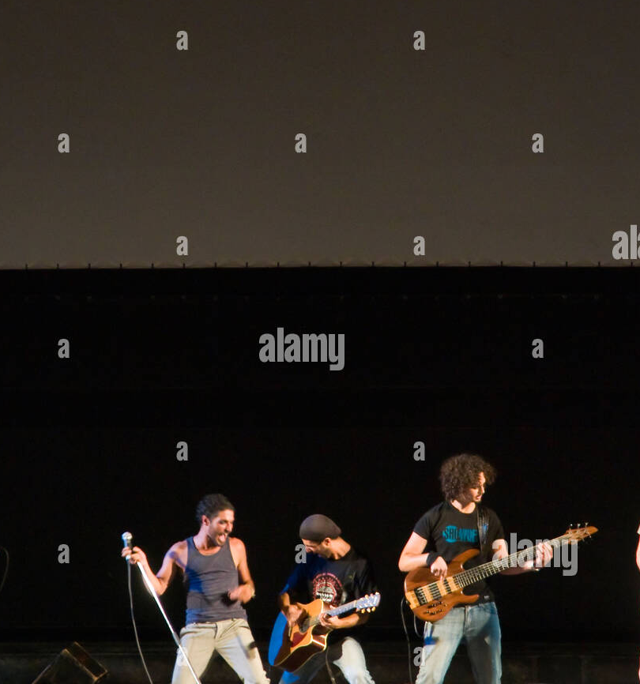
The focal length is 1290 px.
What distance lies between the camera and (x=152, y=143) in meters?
10.3

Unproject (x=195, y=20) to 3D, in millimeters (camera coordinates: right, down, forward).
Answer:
(-996, -2565, 10370)

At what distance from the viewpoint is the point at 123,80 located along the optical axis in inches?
406

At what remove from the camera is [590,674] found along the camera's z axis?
10.5 m

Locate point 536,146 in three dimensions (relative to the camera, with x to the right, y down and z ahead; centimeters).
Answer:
(171, -154, 1025)

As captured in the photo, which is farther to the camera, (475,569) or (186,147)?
(186,147)

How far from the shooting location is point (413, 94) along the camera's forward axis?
406 inches

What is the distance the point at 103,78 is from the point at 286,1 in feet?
5.20

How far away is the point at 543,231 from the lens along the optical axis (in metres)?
10.3

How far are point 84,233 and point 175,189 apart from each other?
2.68ft

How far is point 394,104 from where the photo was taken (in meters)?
10.3

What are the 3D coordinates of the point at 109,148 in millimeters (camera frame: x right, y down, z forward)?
(-1682, -1548, 10318)

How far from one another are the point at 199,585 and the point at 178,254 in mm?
2981

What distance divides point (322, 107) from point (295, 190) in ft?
2.28

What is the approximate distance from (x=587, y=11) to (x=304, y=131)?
239cm

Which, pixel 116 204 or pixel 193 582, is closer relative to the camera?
pixel 193 582

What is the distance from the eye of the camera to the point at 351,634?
1086cm

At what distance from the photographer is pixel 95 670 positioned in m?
9.42

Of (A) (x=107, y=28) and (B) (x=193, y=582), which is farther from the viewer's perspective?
(A) (x=107, y=28)

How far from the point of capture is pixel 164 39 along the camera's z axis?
1034cm

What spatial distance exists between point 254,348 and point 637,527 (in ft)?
11.6
